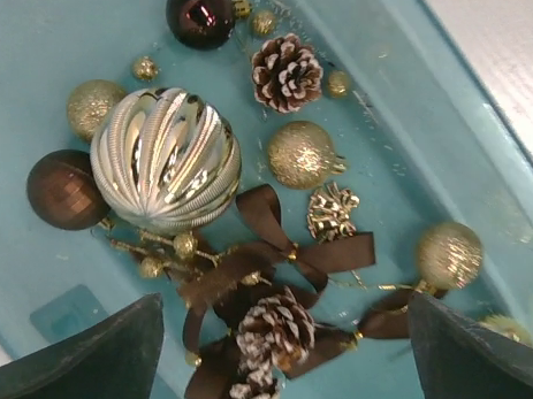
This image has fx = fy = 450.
Question: Which appears later when sweeping across the photo from left to right, the pinecone at (273, 331) or the ribbed gold ball at (166, 159)?
Answer: the pinecone

Question: With 12 o'clock as straight ahead, which is closer to the direction of the ribbed gold ball at (166, 159) for a viewer at the camera looking where it looks: 3 o'clock or 9 o'clock?
Answer: 9 o'clock

Question: Measuring in pixels up from the bottom edge of the photo, is the ribbed gold ball at (166, 159) at a lesser height than the pinecone at (273, 331)?
Answer: no

